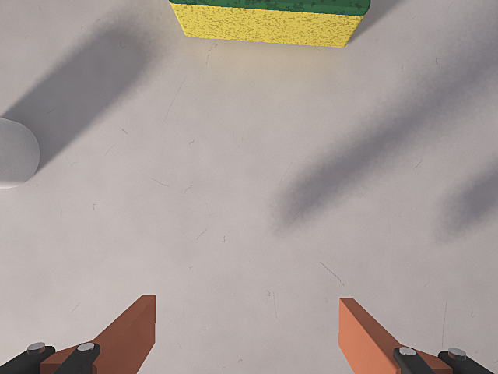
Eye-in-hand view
Q: Please state the horizontal and vertical adjustment that aligns the gripper's axis with point (401,185). Roughly is fine.
A: right 9 cm / up 6 cm
Q: how far is point (149,290) off the gripper centerline, left or right? Roughly is fine.
A: left 6 cm
Q: Based on this wrist cam shot, is point (88,223) left of where the TCP is now?
A: yes
Q: Robot, how far forward along the gripper's axis is point (401,185) from your fingertips? Roughly is fine.
A: 3 cm
Q: State the up/down offset of point (88,223) from the gripper's pointing line in the gripper's own frame. Roughly is fine.
A: up 4 cm
